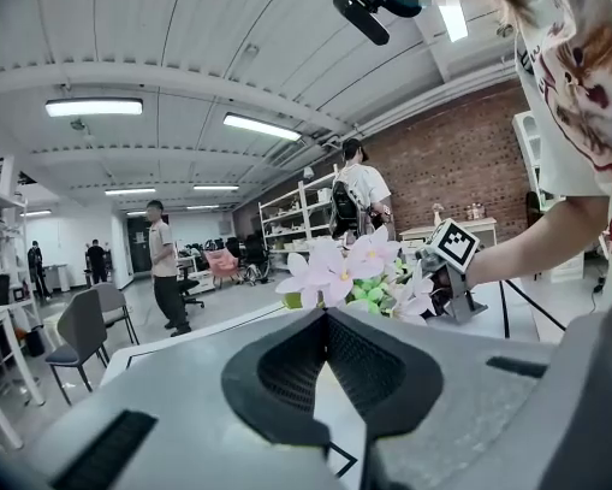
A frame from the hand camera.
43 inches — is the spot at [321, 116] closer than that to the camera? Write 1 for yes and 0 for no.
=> 0
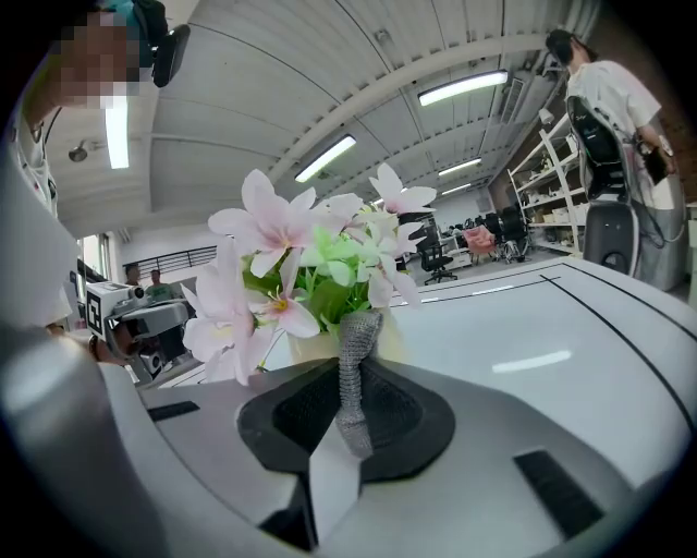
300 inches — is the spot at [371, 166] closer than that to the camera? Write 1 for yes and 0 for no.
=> 1
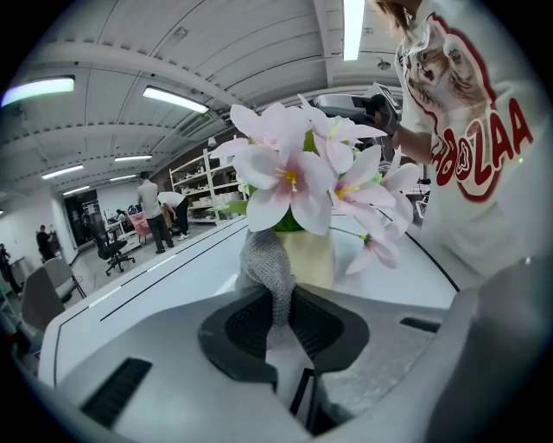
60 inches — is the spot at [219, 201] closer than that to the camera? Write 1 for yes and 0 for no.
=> 0
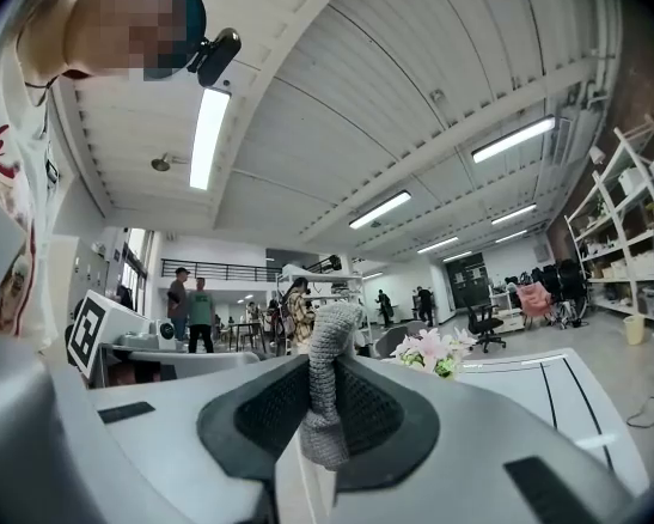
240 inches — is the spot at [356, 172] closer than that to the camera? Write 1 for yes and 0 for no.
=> 1
